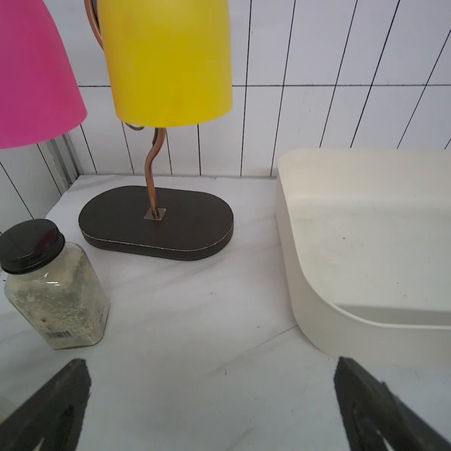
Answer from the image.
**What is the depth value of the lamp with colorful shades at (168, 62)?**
From the viewpoint of this photo, the lamp with colorful shades at (168, 62) is 13.7 cm away.

